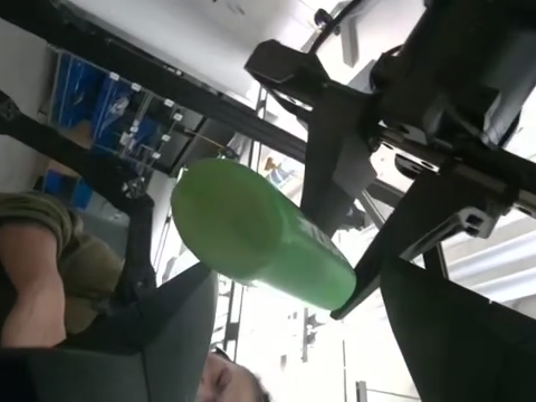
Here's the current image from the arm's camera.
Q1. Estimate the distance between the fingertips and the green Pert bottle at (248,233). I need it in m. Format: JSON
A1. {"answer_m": 0.03}

